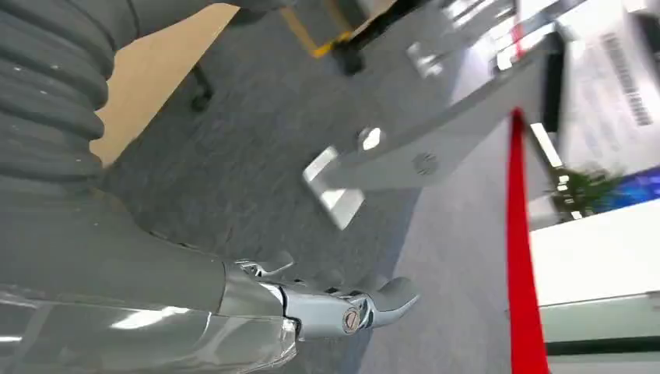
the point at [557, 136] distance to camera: 97.8 centimetres
